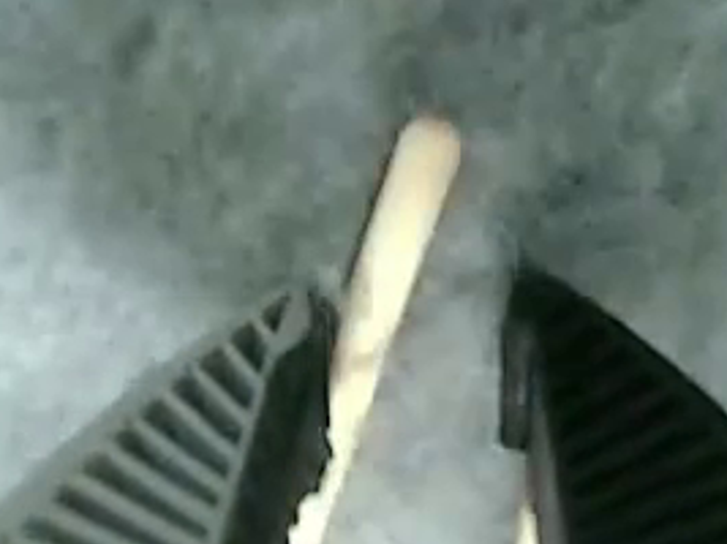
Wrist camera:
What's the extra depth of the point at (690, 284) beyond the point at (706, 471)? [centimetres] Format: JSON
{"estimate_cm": 2.2}
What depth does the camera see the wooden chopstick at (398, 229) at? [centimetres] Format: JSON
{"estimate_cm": 11.7}
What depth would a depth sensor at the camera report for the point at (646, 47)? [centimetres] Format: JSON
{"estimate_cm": 10.8}
